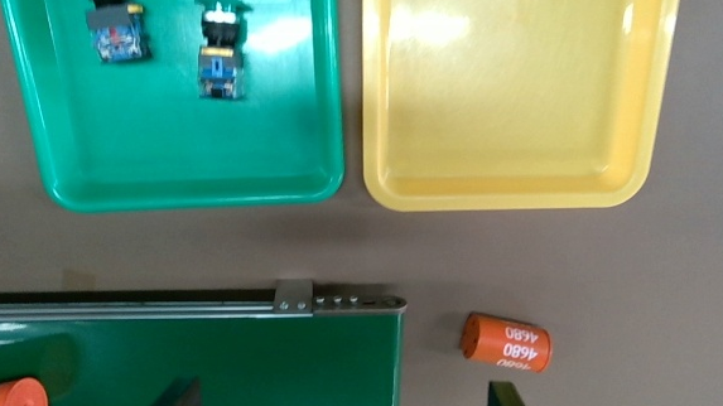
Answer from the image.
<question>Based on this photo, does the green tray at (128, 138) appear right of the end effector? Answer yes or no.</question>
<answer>no</answer>
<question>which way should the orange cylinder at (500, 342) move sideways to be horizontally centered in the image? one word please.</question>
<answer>left</answer>
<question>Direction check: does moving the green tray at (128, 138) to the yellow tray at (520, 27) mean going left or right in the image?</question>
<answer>right</answer>
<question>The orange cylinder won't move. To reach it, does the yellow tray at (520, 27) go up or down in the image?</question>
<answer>down</answer>
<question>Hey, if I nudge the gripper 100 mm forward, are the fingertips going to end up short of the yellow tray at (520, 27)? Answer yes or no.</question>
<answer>yes</answer>
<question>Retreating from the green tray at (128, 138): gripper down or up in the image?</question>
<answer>down</answer>
